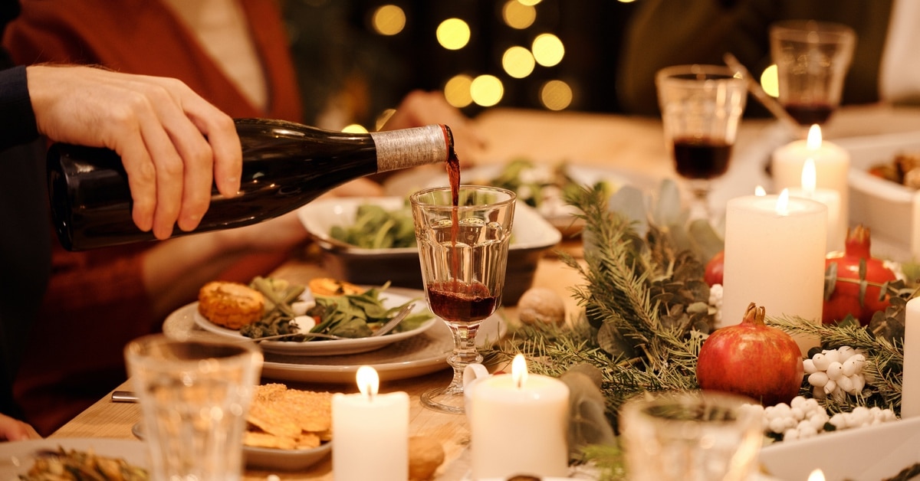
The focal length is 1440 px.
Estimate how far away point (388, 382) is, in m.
1.097
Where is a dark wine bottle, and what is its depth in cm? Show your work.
Location: (263, 177)
Edges: (50, 204), (451, 141)
Span in pixels = √((451 − 50)² + (204 − 141)²) = 406 px
Physical span ≈ 30.5 cm
Depth = focal length × physical span / span in pixels = 1440 × 30.5 / 406 = 108.2 cm
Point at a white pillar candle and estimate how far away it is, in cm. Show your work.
Location: (776, 257)
Edges: (772, 195), (803, 353)
Span in pixels = √((803 − 772)² + (353 − 195)²) = 161 px
Physical span ≈ 11.7 cm
Depth = focal length × physical span / span in pixels = 1440 × 11.7 / 161 = 104.6 cm
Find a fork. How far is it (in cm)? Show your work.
Location: (332, 335)
Edges: (248, 339), (411, 310)
Span in pixels = √((411 − 248)² + (339 − 310)²) = 166 px
Physical span ≈ 13.1 cm
Depth = focal length × physical span / span in pixels = 1440 × 13.1 / 166 = 113.6 cm
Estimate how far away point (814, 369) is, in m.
0.997
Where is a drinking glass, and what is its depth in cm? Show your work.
Location: (461, 269)
Edges: (454, 412), (466, 186)
Span in pixels = √((466 − 454)² + (412 − 186)²) = 226 px
Physical span ≈ 16.4 cm
Depth = focal length × physical span / span in pixels = 1440 × 16.4 / 226 = 104.5 cm
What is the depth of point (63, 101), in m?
1.034
